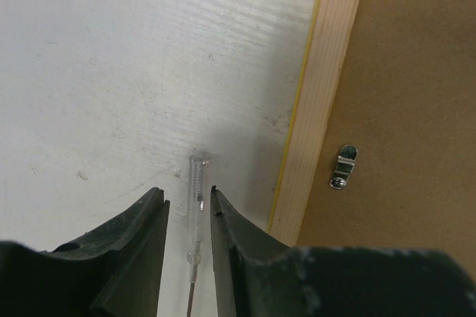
Query: How far ahead of the fingertips, in the direction they point, is the wood strip seen at x=334, y=16? I need it in mm.
Result: 51
Query: Along the line the hand is pointing, how far ahead of the fingertips does the small translucent-handled screwdriver seen at x=200, y=160 lie? I need it in mm.
Result: 26
Query: can u tell if the wood strip seen at x=334, y=16 is left or right of gripper
Result: right
